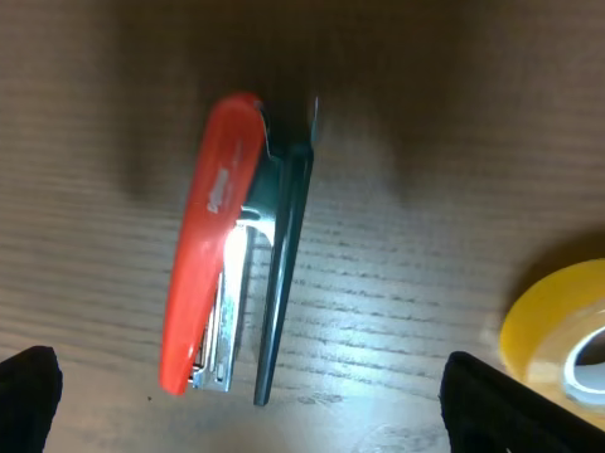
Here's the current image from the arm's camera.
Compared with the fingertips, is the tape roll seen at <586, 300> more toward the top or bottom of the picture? top
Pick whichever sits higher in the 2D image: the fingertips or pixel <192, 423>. the fingertips
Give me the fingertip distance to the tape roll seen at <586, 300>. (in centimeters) 10.5
